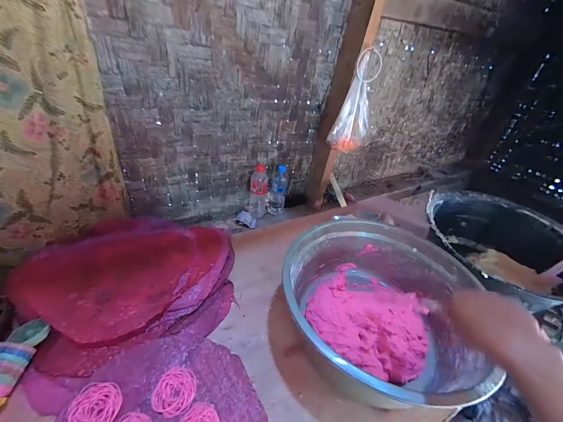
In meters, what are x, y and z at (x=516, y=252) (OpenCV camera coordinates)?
(0.820, 0.143, 0.874)

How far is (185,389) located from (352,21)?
1.070 m

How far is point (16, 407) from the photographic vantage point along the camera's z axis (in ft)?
1.408

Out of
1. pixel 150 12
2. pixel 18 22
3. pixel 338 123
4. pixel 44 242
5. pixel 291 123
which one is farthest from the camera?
pixel 291 123

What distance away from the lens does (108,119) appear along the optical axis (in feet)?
2.112

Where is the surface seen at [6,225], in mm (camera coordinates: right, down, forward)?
(-644, 33, 584)

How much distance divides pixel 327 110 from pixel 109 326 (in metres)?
0.927

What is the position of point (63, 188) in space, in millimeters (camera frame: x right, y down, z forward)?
(-536, -55, 612)

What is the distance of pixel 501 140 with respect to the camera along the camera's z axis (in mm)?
1741

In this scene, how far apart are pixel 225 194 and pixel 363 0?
2.538ft

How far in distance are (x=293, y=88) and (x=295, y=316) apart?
2.433 ft

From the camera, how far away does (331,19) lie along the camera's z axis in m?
0.780

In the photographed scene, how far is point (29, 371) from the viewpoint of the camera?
0.470 metres

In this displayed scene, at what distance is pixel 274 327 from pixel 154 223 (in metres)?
0.565

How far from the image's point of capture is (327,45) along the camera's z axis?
2.705ft

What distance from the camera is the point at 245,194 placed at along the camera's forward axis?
104.6cm

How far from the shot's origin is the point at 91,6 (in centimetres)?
52.3

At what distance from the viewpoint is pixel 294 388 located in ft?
1.649

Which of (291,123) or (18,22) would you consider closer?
(18,22)

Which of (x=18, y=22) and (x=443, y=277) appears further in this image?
(x=443, y=277)

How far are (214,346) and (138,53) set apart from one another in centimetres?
71.6

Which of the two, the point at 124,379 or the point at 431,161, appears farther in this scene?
the point at 431,161

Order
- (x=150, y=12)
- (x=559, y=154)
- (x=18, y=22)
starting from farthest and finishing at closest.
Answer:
(x=559, y=154), (x=150, y=12), (x=18, y=22)
